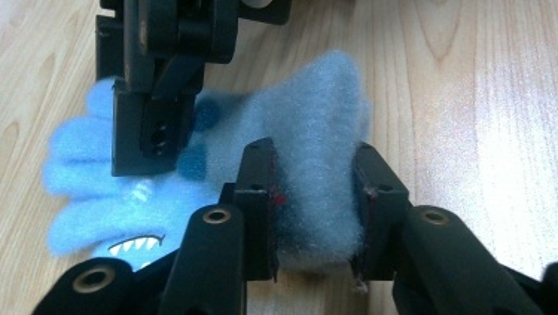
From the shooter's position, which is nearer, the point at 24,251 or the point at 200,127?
the point at 200,127

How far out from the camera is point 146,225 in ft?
0.340

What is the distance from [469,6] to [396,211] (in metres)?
0.111

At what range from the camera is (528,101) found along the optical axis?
0.111 meters

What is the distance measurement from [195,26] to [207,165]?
1.97 inches

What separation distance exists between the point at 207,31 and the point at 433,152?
8.4cm

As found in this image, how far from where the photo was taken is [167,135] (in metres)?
0.096

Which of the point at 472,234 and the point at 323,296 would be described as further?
the point at 323,296

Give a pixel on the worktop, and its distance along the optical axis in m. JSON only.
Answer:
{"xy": [482, 89], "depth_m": 0.117}

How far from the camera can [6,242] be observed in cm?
14.6

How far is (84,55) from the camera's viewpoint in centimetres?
19.4

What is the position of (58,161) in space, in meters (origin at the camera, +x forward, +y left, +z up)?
(0.115, 0.080, -0.001)

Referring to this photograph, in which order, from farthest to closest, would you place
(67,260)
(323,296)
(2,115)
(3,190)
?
(2,115) → (3,190) → (67,260) → (323,296)

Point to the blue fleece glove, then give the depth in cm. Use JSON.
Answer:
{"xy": [289, 140], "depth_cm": 9.4}

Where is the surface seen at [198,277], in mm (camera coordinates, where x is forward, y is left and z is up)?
(54, 13, -20)

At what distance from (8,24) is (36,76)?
81 mm

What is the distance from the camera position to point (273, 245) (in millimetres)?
81

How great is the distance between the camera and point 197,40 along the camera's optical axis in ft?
0.240

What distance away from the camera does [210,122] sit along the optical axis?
11.8 centimetres
